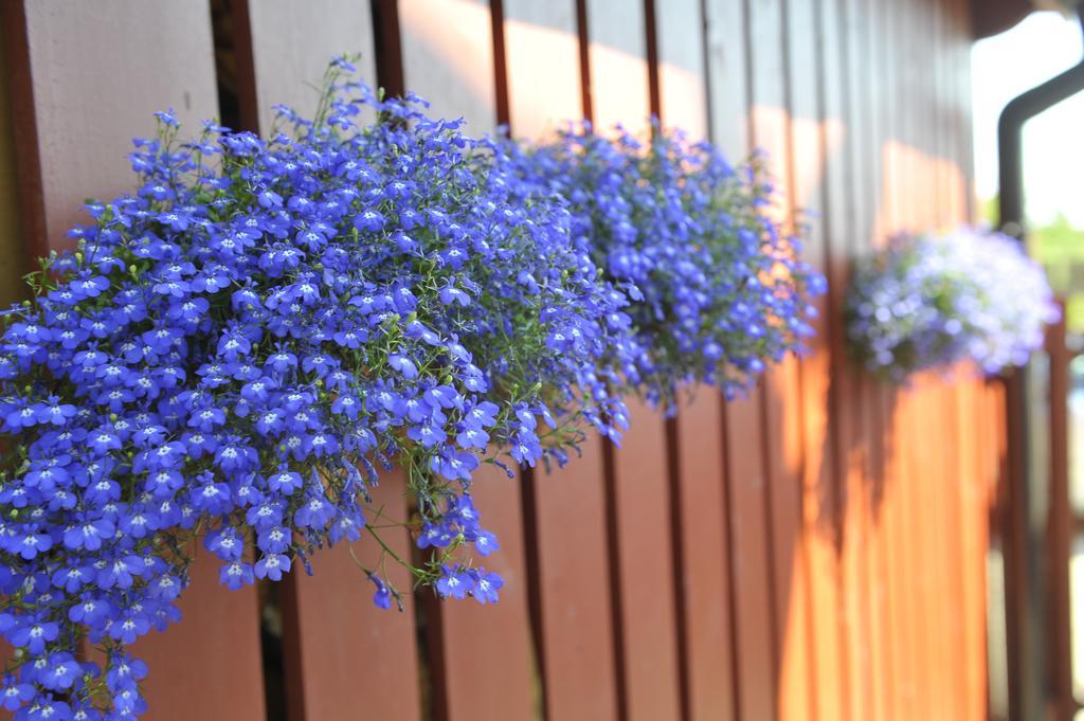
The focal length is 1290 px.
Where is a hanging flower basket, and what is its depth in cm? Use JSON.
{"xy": [949, 304], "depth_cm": 274.5}
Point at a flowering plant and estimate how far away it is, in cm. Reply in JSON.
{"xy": [682, 255], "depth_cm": 168.0}
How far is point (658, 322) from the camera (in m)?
1.72
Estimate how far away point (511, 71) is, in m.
1.86
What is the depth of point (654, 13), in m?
2.13
